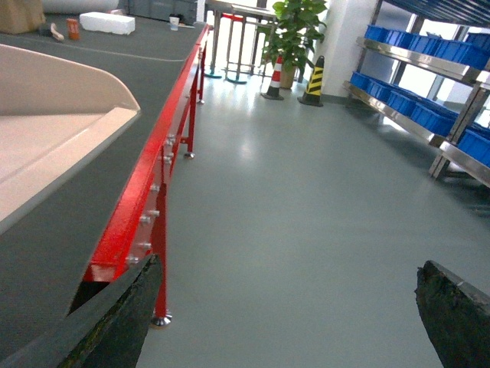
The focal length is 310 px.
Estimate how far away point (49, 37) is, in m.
1.40
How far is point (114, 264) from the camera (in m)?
0.37
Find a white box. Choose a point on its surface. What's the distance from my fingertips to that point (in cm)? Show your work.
Where the fingertips would meet: pixel (277, 259), depth ≈ 10.1 cm
White box: pixel (111, 23), depth ≈ 173.4 cm
Ahead = object depth - fingertip depth = 173.4 - 10.1 = 163.3 cm
Right of the fingertips ≈ -79.8 cm
Down from the fingertips ≈ -97.3 cm
Straight-line distance = √(ahead² + right² + down²) = √(163.3² + (-79.8)² + (-97.3)²) = 206.2 cm
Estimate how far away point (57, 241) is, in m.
0.39
